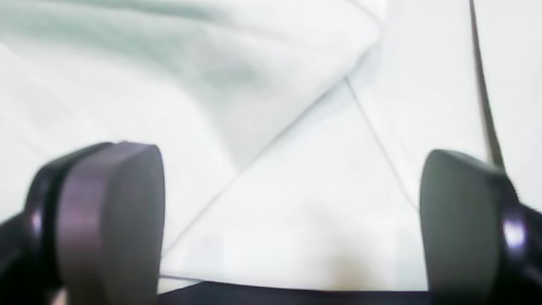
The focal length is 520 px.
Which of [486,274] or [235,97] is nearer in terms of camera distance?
[486,274]

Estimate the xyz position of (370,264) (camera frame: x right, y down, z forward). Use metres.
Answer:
(0.036, 0.040, 0.183)

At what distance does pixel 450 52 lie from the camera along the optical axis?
19.4 centimetres

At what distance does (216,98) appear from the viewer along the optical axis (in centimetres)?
18.6

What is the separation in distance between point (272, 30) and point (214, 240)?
74mm

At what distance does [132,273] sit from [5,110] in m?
0.109

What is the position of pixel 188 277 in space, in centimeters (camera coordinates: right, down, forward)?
(-2.9, 4.5, 18.2)

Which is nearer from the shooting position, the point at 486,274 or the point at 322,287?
the point at 486,274

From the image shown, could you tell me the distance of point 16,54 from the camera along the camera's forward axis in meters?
0.176

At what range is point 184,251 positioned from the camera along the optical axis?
0.593ft

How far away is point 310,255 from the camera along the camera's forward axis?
0.182 m

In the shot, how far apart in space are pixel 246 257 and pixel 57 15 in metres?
0.101

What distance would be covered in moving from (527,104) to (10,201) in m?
0.183

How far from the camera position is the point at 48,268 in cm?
7.4

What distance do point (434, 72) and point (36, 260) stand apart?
6.21 inches

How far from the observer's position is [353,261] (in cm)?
18.3

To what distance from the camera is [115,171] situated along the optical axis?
3.20 inches

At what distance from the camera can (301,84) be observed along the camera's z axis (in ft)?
0.608

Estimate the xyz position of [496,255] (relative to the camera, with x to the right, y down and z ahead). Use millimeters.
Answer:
(34, 15, 75)

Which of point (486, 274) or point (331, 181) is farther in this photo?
point (331, 181)
